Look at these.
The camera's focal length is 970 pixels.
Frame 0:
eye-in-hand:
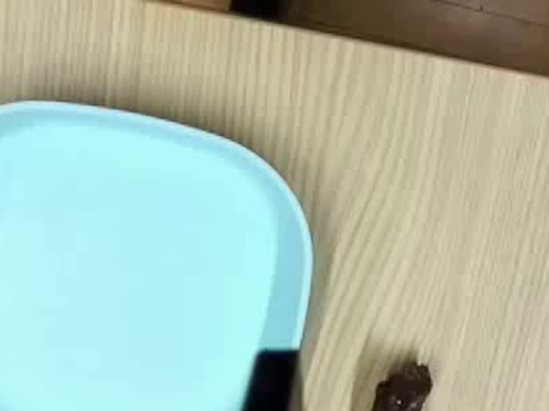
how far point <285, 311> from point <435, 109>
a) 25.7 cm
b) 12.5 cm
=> b) 12.5 cm
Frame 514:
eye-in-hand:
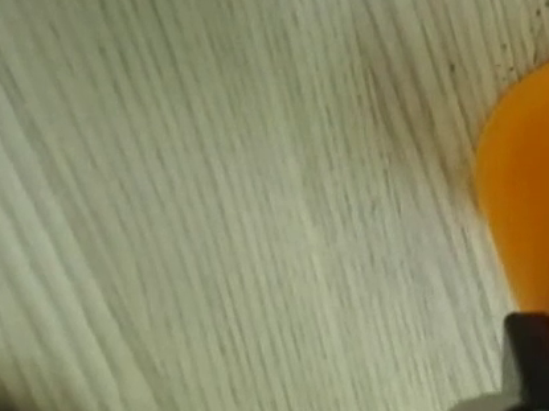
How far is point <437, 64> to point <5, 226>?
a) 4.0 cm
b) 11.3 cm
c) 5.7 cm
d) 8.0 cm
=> b) 11.3 cm
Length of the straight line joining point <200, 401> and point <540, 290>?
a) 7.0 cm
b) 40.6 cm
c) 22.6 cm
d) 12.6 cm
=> d) 12.6 cm
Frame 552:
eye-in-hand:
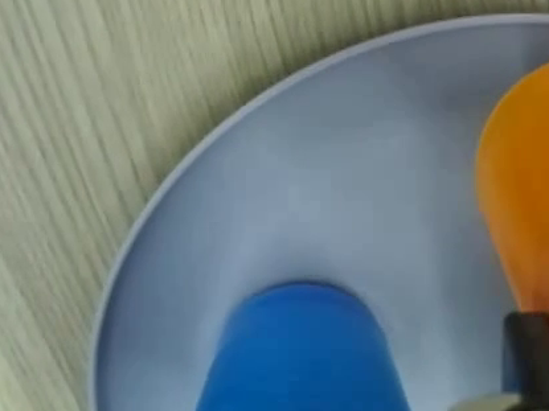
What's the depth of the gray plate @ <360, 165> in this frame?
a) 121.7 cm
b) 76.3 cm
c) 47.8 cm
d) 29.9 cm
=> d) 29.9 cm
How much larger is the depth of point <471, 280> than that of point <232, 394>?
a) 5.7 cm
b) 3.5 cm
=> a) 5.7 cm
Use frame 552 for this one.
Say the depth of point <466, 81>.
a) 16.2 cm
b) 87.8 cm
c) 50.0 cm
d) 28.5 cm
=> d) 28.5 cm
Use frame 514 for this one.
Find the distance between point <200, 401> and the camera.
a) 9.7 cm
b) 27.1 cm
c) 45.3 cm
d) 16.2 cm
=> b) 27.1 cm
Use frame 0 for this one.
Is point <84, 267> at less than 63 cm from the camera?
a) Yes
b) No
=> a) Yes
